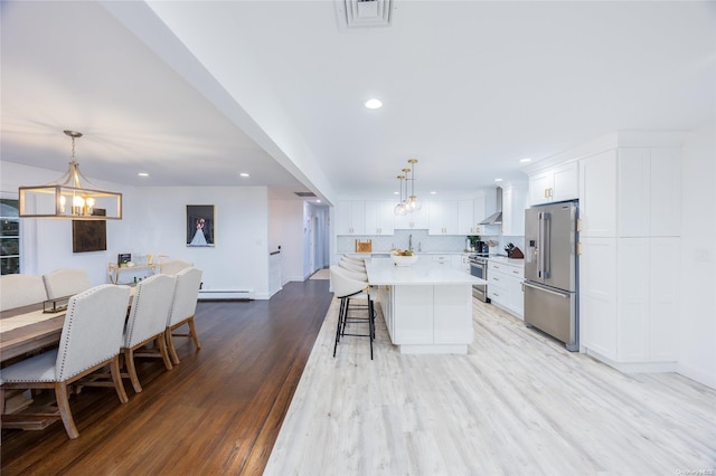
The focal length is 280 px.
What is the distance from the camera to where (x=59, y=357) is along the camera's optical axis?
76.4 inches

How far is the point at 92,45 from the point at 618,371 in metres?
4.87

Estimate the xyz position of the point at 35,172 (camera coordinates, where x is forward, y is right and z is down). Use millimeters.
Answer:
(4066, -4641, -941)

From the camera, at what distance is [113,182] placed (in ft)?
17.4

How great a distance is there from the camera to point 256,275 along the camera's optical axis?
594 cm

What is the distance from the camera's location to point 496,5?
1.22 metres

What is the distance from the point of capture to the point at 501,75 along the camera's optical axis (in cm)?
177

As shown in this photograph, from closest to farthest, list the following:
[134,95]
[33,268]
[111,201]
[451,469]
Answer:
1. [451,469]
2. [134,95]
3. [33,268]
4. [111,201]

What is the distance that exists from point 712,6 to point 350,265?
4002mm

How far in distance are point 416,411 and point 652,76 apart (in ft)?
9.25

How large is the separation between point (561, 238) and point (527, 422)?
2270 mm

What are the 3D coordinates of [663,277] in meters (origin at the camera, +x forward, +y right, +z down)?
(2.86, 3.09, 0.40)

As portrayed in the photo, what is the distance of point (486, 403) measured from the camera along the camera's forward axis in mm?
2307

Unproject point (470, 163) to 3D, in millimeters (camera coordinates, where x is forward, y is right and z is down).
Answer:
(4070, 1618, -1071)

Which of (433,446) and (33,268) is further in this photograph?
(33,268)

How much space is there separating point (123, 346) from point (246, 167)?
2.59 meters

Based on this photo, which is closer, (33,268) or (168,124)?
(168,124)

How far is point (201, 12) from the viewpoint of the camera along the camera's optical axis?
109 centimetres

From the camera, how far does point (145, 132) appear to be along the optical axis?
2664 mm

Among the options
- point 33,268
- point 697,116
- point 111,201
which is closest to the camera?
point 697,116

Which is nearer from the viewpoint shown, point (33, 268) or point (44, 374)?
point (44, 374)

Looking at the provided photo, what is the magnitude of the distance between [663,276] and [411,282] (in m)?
2.54

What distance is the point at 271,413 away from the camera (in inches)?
87.9
